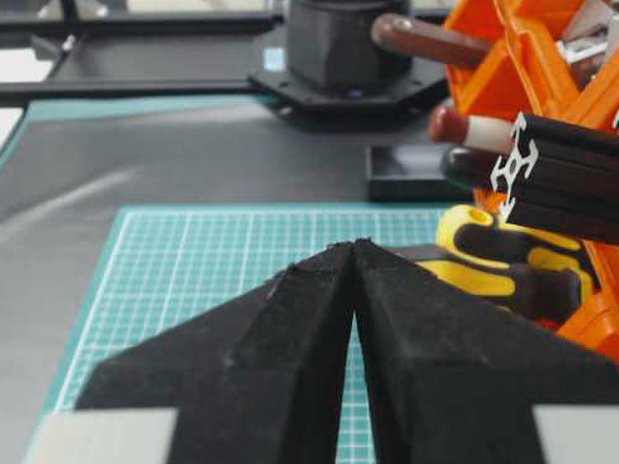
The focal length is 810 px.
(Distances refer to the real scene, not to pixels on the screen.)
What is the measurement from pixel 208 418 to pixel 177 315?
0.404 metres

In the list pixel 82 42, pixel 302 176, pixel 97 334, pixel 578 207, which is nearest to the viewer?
pixel 578 207

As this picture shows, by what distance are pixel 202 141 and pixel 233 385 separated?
1.839 feet

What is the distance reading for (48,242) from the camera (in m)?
0.541

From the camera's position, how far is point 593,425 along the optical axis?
72mm

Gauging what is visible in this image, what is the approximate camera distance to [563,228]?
187 millimetres

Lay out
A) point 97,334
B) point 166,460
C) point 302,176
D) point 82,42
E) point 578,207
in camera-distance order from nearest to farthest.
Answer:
point 166,460, point 578,207, point 97,334, point 302,176, point 82,42

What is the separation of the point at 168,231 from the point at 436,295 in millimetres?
441

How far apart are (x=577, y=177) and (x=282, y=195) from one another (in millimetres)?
396

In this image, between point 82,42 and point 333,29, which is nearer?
point 333,29

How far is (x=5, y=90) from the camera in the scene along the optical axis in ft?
2.298

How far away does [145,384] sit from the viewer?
81 mm

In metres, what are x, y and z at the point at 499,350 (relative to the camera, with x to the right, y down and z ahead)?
(0.021, 0.013, 0.091)

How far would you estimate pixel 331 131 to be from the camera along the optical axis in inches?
24.89

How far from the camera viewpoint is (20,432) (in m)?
0.417

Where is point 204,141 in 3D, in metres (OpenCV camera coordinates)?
(-0.080, -0.070, 0.630)

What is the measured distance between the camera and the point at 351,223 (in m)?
0.535

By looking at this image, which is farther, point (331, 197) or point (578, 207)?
point (331, 197)

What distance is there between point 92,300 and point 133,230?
0.228ft

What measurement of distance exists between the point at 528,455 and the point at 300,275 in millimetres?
57

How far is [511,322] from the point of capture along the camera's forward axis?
0.101 metres

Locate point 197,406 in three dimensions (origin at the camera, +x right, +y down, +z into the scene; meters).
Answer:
(-0.011, 0.017, 0.079)

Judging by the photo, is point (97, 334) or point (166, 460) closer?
point (166, 460)
